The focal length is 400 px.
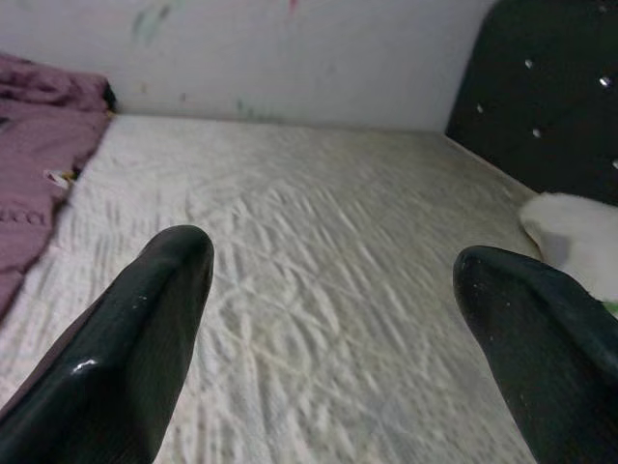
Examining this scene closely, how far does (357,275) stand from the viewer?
71.1 cm

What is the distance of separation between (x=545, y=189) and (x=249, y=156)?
0.89 m

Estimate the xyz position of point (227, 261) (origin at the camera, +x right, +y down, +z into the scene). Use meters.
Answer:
(-0.144, 0.051, 0.680)

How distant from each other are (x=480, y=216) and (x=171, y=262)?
1.06m

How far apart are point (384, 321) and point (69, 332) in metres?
0.59

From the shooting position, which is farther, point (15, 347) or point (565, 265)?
point (565, 265)

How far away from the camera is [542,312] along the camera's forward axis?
0.07m

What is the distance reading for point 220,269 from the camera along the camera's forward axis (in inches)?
25.94

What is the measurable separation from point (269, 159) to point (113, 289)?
1040 mm

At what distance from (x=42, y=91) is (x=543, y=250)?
1309 mm

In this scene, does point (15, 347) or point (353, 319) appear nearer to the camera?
point (15, 347)

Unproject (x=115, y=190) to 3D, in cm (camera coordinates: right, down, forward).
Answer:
(-40.6, -8.5, 81.5)

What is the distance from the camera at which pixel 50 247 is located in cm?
63.9

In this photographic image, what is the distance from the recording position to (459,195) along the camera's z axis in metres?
1.11

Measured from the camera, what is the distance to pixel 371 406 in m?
0.48

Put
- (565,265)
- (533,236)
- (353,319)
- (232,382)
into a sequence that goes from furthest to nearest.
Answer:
1. (533,236)
2. (565,265)
3. (353,319)
4. (232,382)

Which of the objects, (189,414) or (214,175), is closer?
(189,414)

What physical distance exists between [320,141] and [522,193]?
2.150ft

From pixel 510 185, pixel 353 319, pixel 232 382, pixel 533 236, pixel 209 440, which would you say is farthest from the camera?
pixel 510 185

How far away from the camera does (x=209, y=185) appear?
0.90 meters

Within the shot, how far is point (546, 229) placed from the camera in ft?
2.76

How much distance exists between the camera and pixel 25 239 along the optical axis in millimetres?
627

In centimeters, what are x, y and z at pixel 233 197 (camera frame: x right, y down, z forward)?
(-17.1, -7.6, 87.1)
